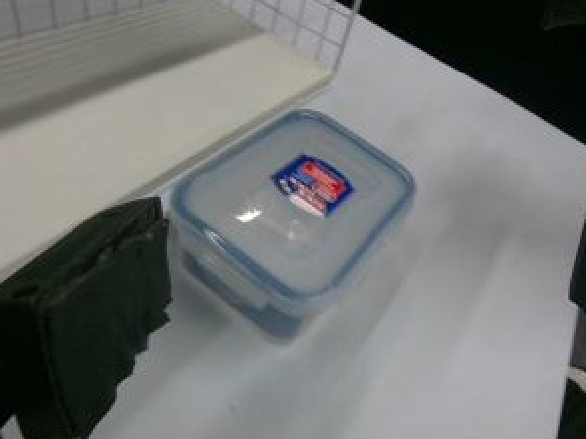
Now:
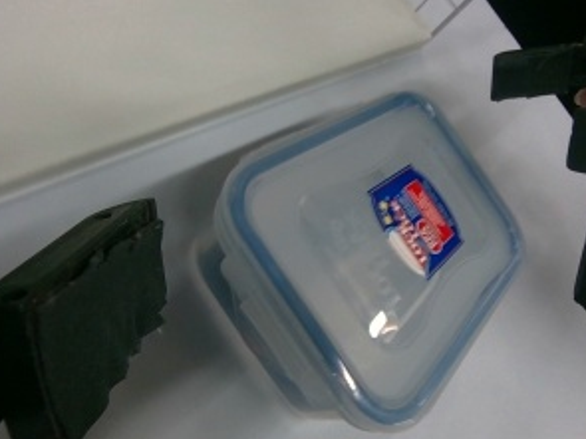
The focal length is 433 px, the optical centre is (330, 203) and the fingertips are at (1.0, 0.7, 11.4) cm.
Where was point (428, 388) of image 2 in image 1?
[339, 277]
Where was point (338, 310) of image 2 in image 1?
[258, 245]
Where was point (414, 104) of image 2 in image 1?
[301, 117]
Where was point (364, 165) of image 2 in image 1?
[266, 163]
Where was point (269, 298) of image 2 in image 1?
[210, 249]
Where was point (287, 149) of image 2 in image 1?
[207, 168]
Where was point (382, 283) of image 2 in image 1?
[289, 225]
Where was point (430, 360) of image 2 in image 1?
[338, 263]
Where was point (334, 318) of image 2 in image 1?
[256, 250]
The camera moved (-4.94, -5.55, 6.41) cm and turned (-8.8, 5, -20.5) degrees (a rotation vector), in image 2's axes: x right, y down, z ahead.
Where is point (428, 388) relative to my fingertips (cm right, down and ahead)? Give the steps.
Match in image 1: (339, 277)
Lens distortion: small
Corrected for the turn = (339, 277) rotated by (8.8, -5, 20.5) degrees = (287, 203)
Parallax in y = 203 - 388 = -185 px
Pixels from centre = 203 - 203 = 0 px
Depth = (focal length * move down - pixels from centre * move ahead) / parallax = (433 * (-5.55) - 0 * 6.41) / (-185) = (-2403.15 - 0) / (-185) = -2403.15 / (-185) = 13.0 cm
Right of the camera = (x - centre x) * depth / focal length = (428 - 330) * 13.0 / 433 = 2.9 cm
Down from the camera = (y - centre y) * depth / focal length = (388 - 203) * 13.0 / 433 = 5.6 cm
Offset = (right, down, depth) - fingertips = (2.9, 5.6, 13.0) - (1.0, 0.7, 11.4) = (1.9, 4.9, 1.6) cm
Between the fingers? no
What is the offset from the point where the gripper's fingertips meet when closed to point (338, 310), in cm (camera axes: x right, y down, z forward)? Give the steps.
Match in image 1: (258, 245)
Lens distortion: small
Corrected for the turn = (258, 245) rotated by (8.8, -5, 20.5) degrees = (221, 145)
Parallax in y = 145 - 310 = -165 px
Pixels from centre = 145 - 203 = -58 px
Depth = (focal length * move down - pixels from centre * move ahead) / parallax = (433 * (-5.55) - (-58) * 6.41) / (-165) = (-2403.15 - (-371.78)) / (-165) = -2031.37 / (-165) = 12.3 cm
Right of the camera = (x - centre x) * depth / focal length = (338 - 330) * 12.3 / 433 = 0.2 cm
Down from the camera = (y - centre y) * depth / focal length = (310 - 203) * 12.3 / 433 = 3.0 cm
Offset = (right, down, depth) - fingertips = (0.2, 3.0, 12.3) - (1.0, 0.7, 11.4) = (-0.8, 2.3, 0.9) cm
Between the fingers? no
